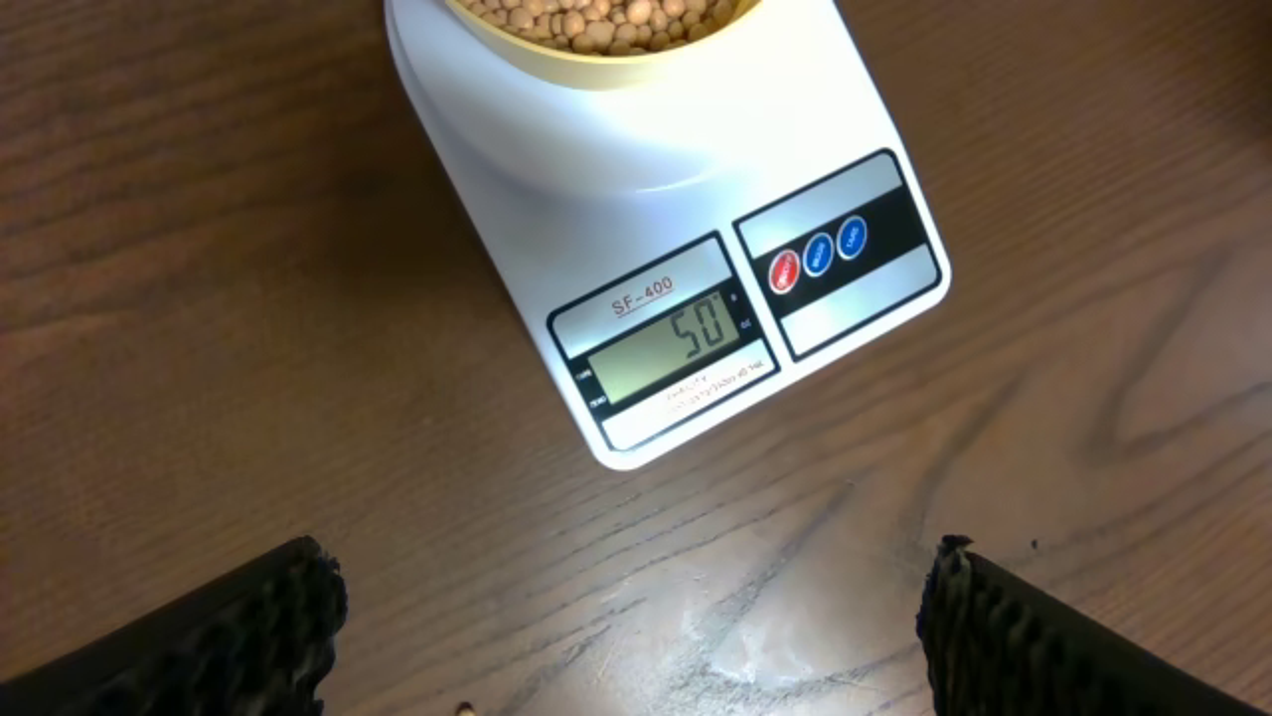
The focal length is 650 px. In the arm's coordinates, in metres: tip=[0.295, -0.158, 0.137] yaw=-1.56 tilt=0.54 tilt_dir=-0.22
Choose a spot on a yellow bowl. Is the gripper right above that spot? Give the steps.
Yellow bowl: pixel (577, 70)
Spot straight below the gripper: (584, 477)
Offset right in the picture ~ -0.008 m
Offset up in the picture ~ 0.117 m
Picture right, in the arm's axes = (cos(yaw), sin(yaw)) = (cos(-1.56), sin(-1.56)) = (0.011, -1.000)
Picture up, in the arm's axes = (-sin(yaw), cos(yaw)) = (1.000, 0.011)
Move = offset right * picture right + offset up * picture up = -0.008 * (0.011, -1.000) + 0.117 * (1.000, 0.011) = (0.117, 0.009) m
Target = tip + move = (0.295, -0.158) + (0.117, 0.009) = (0.412, -0.149) m
Length of the move = sqrt(0.117**2 + 0.009**2) = 0.117 m
Lined up (within 0.02 m)? 0.117 >= 0.02, so no
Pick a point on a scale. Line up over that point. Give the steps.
Scale: pixel (696, 205)
Spot straight below the gripper: (584, 477)
Offset right in the picture ~ 0.036 m
Offset up in the picture ~ 0.096 m
Picture right, in the arm's axes = (cos(yaw), sin(yaw)) = (cos(-1.56), sin(-1.56)) = (0.011, -1.000)
Picture up, in the arm's axes = (-sin(yaw), cos(yaw)) = (1.000, 0.011)
Move = offset right * picture right + offset up * picture up = 0.036 * (0.011, -1.000) + 0.096 * (1.000, 0.011) = (0.096, -0.035) m
Target = tip + move = (0.295, -0.158) + (0.096, -0.035) = (0.391, -0.193) m
Length of the move = sqrt(0.096**2 + (-0.035)**2) = 0.102 m
Already lined up (within 0.02 m)? 0.102 >= 0.02, so no
